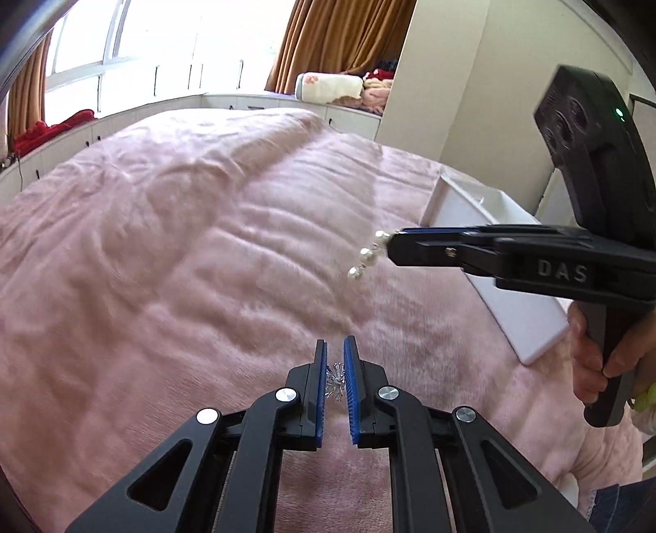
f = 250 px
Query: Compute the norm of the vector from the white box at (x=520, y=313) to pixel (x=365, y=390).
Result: That's roughly 0.270 metres.
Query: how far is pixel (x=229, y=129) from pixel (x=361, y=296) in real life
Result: Around 0.477 metres.
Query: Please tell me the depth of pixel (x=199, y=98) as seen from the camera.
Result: It's 1.410 metres away.
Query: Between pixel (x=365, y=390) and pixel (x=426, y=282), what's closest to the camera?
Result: Closer: pixel (x=365, y=390)
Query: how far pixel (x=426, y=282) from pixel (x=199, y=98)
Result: Roughly 2.201 metres in a straight line.
